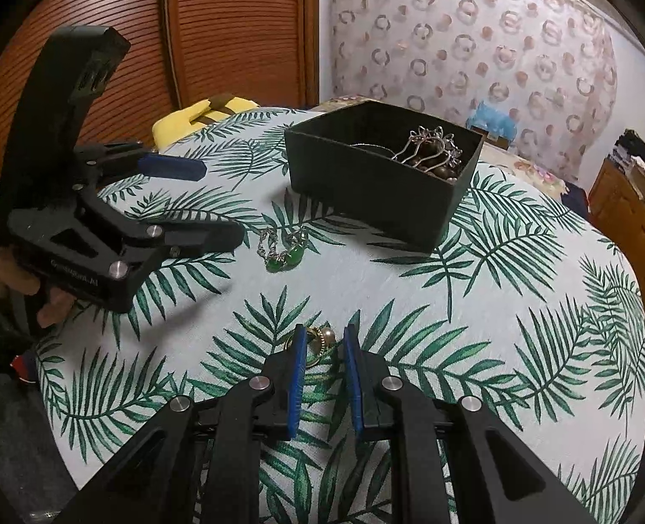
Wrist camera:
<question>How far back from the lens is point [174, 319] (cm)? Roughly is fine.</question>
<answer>14 centimeters</answer>
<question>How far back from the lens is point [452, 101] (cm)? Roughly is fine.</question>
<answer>152 centimeters</answer>
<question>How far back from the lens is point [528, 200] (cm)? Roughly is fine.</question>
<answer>21 centimeters</answer>
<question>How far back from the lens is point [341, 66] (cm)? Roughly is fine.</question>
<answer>178 centimeters</answer>
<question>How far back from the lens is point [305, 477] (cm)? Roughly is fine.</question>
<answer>8 centimeters</answer>
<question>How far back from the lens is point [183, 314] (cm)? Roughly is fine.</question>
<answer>14 centimeters</answer>
